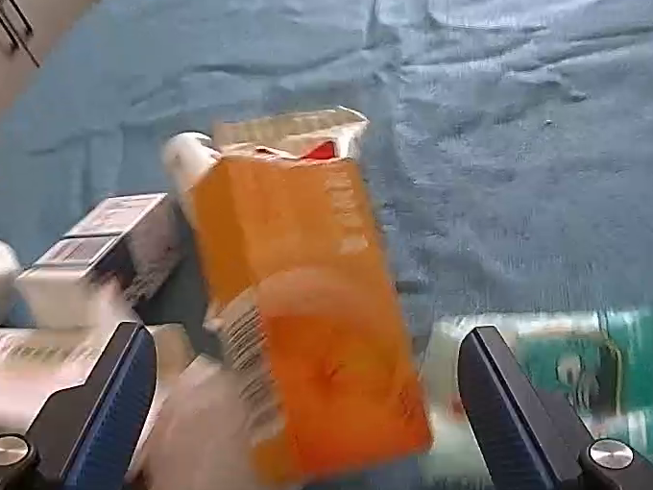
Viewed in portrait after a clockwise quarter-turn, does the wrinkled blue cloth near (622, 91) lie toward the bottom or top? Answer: bottom
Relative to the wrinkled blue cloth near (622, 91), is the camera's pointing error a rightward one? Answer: no
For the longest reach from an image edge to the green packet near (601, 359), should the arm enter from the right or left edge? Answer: left
